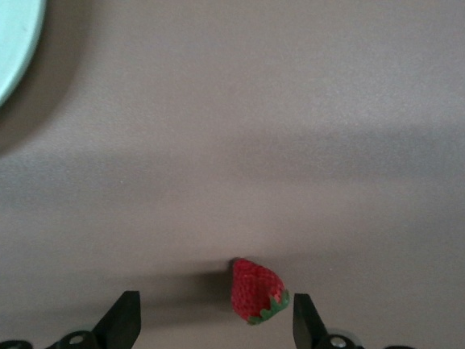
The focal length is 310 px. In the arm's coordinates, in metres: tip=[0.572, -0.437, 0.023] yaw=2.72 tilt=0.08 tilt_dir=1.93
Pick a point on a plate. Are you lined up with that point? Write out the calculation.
Plate: pixel (9, 24)
Spot straight below the gripper: (217, 291)
Error right in the image ≈ -0.095 m
Error up in the image ≈ 0.148 m
Image right, in the arm's axes = (cos(yaw), sin(yaw)) = (cos(2.72), sin(2.72)) = (-0.912, 0.409)
Image up, in the arm's axes = (-sin(yaw), cos(yaw)) = (-0.409, -0.912)
Move = error right * image right + error up * image up = -0.095 * (-0.912, 0.409) + 0.148 * (-0.409, -0.912) = (0.026, -0.174) m
New position = tip + move = (0.572, -0.437) + (0.026, -0.174) = (0.598, -0.611) m
Distance to move = sqrt(0.026^2 + (-0.174)^2) = 0.176 m
Lined up (within 0.02 m)? 0.176 >= 0.02, so no
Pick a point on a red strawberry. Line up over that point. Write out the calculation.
Red strawberry: pixel (259, 293)
Spot straight below the gripper: (217, 291)
Error right in the image ≈ 0.024 m
Error up in the image ≈ 0.011 m
Image right, in the arm's axes = (cos(yaw), sin(yaw)) = (cos(2.72), sin(2.72)) = (-0.912, 0.409)
Image up, in the arm's axes = (-sin(yaw), cos(yaw)) = (-0.409, -0.912)
Move = error right * image right + error up * image up = 0.024 * (-0.912, 0.409) + 0.011 * (-0.409, -0.912) = (-0.026, 0.000) m
New position = tip + move = (0.572, -0.437) + (-0.026, 0.000) = (0.546, -0.437) m
Distance to move = sqrt((-0.026)^2 + 0.000^2) = 0.026 m
Lined up already (within 0.02 m)? 0.026 >= 0.02, so no
